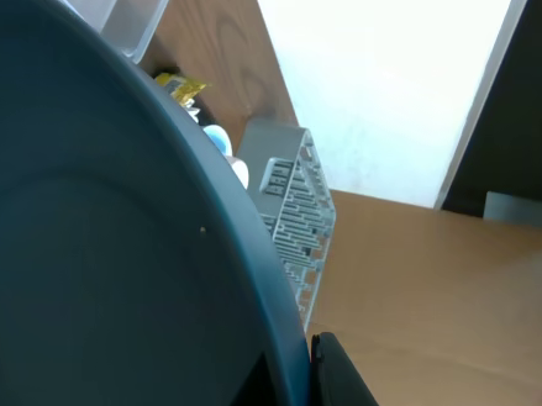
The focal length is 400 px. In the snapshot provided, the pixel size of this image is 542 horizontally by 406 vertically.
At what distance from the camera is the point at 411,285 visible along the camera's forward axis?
109.5cm

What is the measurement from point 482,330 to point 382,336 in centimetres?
26.2

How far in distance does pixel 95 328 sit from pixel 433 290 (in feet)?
3.612

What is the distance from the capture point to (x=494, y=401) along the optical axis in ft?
3.125

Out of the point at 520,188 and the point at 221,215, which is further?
the point at 520,188

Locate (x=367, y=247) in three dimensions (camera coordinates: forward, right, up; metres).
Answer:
(1.165, 0.285, -0.131)

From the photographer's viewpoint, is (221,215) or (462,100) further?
(462,100)

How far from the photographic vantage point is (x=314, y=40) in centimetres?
65.3

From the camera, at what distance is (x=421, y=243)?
113.2 centimetres

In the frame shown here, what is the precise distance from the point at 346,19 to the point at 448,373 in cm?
89.2

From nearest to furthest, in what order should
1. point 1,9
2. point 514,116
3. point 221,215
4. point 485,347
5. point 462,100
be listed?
point 221,215 < point 1,9 < point 462,100 < point 514,116 < point 485,347

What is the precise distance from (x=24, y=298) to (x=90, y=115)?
0.064 m

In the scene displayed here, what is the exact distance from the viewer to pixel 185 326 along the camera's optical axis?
10.7 cm

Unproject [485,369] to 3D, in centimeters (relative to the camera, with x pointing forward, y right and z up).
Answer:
(98.0, 55.2, -42.8)

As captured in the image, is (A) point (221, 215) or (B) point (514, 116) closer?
(A) point (221, 215)

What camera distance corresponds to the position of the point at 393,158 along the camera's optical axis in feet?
3.152

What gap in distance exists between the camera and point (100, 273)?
0.384 ft

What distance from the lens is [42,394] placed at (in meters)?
0.125

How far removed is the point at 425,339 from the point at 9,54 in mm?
1126

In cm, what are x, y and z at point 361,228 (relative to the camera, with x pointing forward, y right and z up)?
(119.0, 27.2, -7.8)

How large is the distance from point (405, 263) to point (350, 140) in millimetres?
423

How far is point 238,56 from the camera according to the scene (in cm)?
58.9

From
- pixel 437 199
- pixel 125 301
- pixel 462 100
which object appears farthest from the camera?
pixel 437 199
